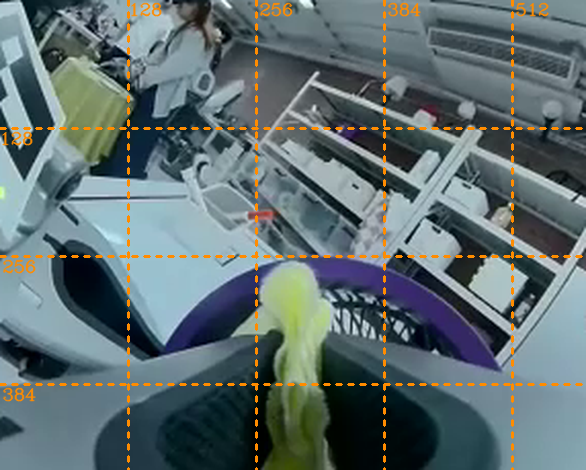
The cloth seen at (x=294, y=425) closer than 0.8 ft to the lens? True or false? true
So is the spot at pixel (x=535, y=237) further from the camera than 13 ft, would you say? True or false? false
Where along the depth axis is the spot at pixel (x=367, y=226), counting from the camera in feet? It's roughly 6.9 ft from the lens.
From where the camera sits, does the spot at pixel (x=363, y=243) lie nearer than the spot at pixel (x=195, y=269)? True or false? false
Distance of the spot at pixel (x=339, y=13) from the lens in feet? It's roughly 10.7 ft from the lens.
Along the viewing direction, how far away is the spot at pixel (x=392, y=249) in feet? Somewhere near 6.8 ft.
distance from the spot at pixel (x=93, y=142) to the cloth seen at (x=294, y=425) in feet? Roughly 7.0 ft.
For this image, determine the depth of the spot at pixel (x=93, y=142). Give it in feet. It's 5.5 ft away.
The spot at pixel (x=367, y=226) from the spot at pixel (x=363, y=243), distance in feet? Just about 0.4 ft.
